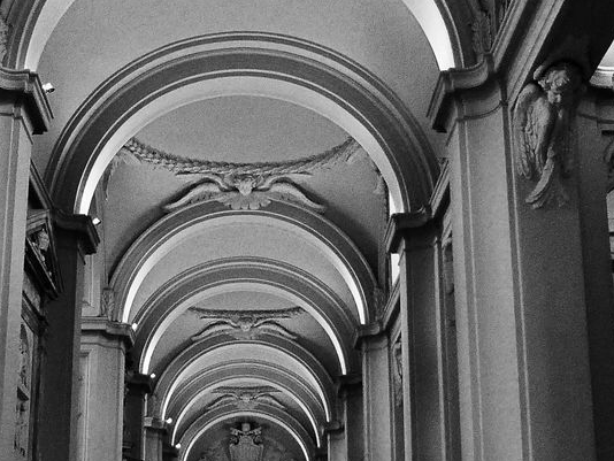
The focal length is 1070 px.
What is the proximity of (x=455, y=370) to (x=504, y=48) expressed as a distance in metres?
3.56

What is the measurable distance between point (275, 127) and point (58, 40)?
17.1ft

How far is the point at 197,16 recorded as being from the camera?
45.1ft

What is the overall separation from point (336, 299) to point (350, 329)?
696mm

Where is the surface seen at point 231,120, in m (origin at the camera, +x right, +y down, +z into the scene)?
(-1.21, -1.73, 17.33)

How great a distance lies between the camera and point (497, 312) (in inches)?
356

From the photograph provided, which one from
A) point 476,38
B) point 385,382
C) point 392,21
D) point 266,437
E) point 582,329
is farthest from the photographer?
point 266,437

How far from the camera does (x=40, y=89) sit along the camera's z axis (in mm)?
10013

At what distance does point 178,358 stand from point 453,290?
52.4ft

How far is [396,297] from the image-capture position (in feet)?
52.6

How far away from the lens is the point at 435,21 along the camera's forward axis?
1106cm

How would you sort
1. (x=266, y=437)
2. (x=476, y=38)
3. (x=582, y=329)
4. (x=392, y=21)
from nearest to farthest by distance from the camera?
(x=582, y=329), (x=476, y=38), (x=392, y=21), (x=266, y=437)

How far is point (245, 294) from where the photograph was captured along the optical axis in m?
25.5

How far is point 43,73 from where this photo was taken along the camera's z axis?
42.6 ft

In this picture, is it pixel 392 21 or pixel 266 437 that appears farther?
pixel 266 437

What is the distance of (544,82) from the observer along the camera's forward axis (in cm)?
884

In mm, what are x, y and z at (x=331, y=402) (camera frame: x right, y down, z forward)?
(615, 4258, 26250)

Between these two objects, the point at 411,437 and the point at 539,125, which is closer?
the point at 539,125

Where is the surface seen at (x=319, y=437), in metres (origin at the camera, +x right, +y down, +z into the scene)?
(0.36, 5.98, 30.62)

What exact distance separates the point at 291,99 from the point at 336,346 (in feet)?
32.2

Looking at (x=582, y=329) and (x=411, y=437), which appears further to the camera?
(x=411, y=437)

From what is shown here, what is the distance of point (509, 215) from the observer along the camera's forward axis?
9.16m

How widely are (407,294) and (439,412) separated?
1.65 m
